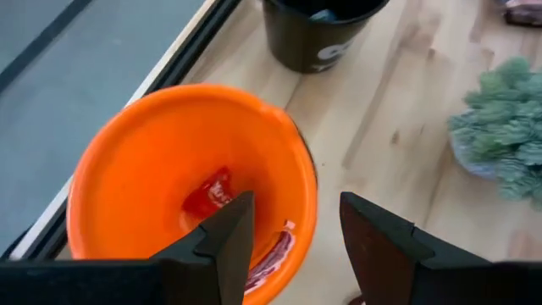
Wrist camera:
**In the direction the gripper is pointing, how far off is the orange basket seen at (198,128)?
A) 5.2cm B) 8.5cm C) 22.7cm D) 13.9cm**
D) 13.9cm

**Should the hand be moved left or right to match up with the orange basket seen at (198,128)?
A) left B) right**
A) left

